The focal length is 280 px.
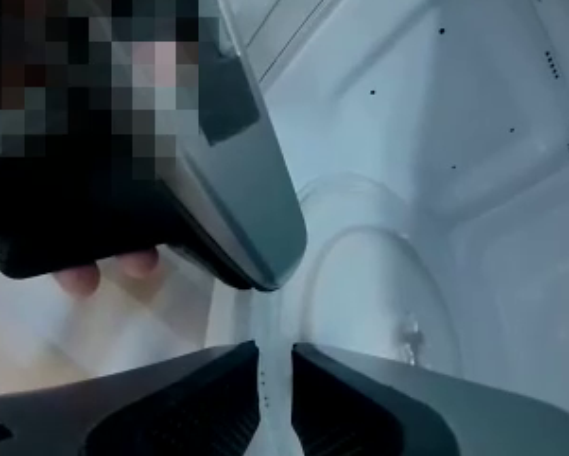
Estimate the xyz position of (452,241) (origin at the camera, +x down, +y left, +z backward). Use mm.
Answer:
(17, -188, -297)

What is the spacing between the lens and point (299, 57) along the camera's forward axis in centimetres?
15.7

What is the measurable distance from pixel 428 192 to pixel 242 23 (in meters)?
0.228

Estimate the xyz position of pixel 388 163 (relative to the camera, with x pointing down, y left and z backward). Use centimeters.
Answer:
(-5.6, -9.3, -24.3)

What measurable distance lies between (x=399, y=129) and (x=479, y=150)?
0.278ft

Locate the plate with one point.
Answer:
(379, 265)

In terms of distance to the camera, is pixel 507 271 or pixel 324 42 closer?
pixel 324 42

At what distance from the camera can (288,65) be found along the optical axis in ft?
0.530

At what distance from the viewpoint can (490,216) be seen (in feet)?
0.896

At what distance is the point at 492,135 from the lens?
0.213 metres

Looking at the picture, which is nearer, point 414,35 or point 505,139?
point 414,35

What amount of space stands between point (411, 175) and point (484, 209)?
10.2 centimetres

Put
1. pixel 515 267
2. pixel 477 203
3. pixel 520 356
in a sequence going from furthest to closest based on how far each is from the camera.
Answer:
pixel 477 203 → pixel 515 267 → pixel 520 356

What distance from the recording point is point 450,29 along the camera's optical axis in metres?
0.141

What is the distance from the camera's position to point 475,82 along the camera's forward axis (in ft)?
0.569

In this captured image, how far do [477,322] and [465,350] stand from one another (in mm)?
29

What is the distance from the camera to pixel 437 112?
20.4cm

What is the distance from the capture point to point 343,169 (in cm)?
22.7
